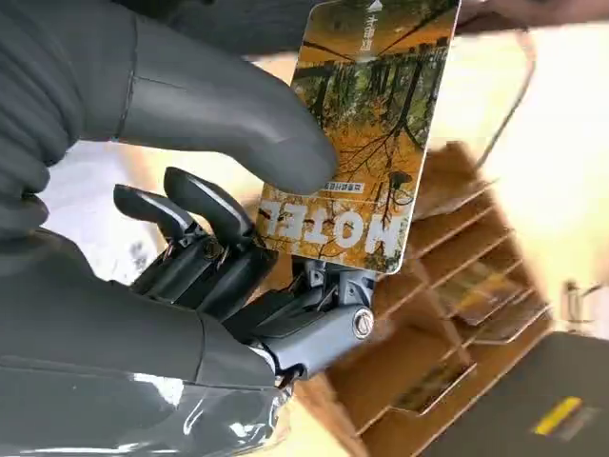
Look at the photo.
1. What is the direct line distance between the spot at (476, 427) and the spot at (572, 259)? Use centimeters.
31.5
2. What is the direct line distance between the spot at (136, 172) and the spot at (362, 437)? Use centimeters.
23.0
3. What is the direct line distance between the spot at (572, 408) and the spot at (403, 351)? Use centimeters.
25.9
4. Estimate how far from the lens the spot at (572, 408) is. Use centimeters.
41.8
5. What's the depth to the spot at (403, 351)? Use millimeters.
307
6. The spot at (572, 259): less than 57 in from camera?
yes
